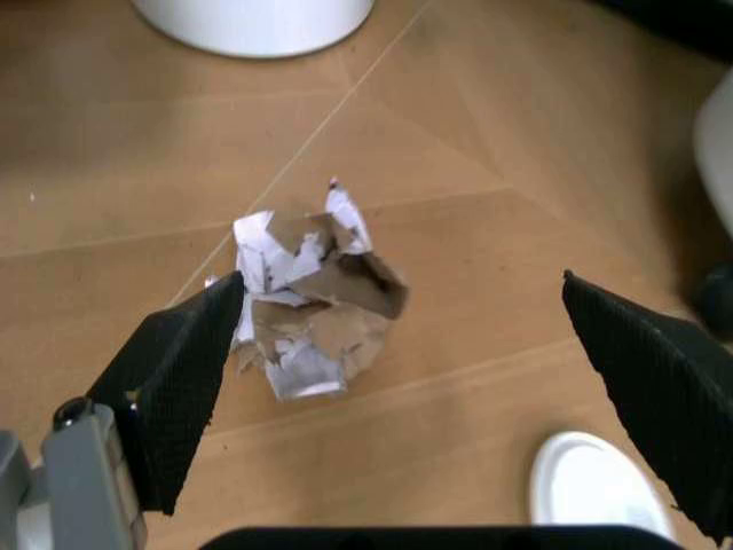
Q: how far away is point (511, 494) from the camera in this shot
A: It's about 0.255 m away.
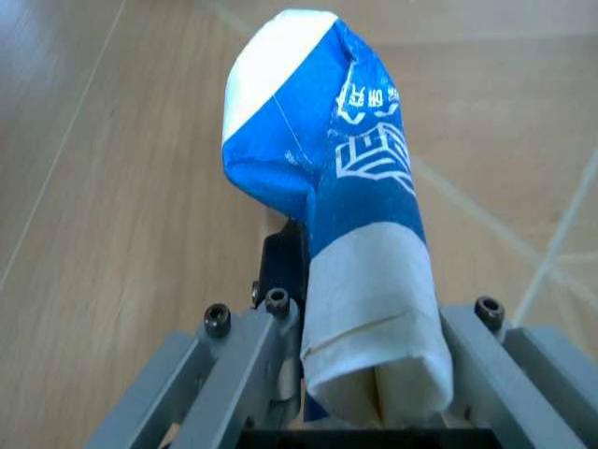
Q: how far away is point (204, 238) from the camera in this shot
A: It's about 0.166 m away.
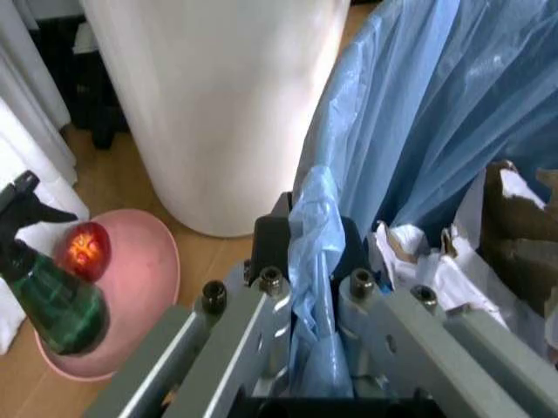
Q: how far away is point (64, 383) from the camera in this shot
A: It's about 0.400 m away.
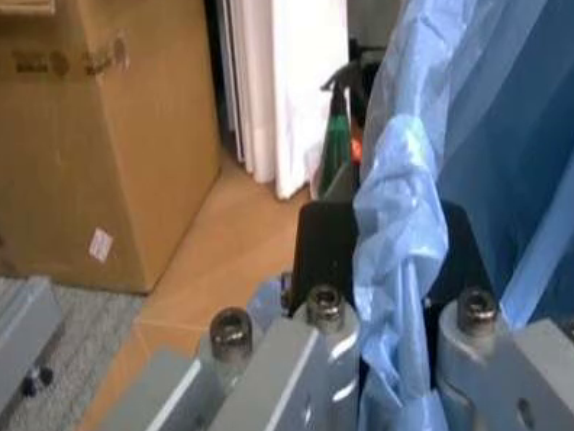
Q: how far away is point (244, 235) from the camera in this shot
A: It's about 0.903 m away.
